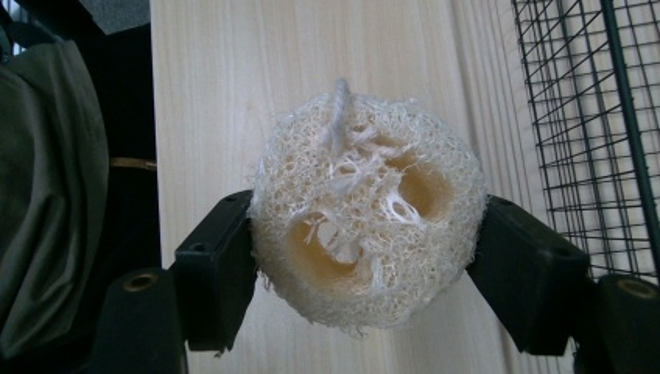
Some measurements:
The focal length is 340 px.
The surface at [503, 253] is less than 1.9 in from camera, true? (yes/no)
no
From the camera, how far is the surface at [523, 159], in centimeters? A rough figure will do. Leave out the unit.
20
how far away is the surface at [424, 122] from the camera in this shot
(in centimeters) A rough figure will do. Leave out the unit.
7
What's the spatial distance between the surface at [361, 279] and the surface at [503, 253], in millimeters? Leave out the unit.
33
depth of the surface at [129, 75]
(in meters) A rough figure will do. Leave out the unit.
0.35
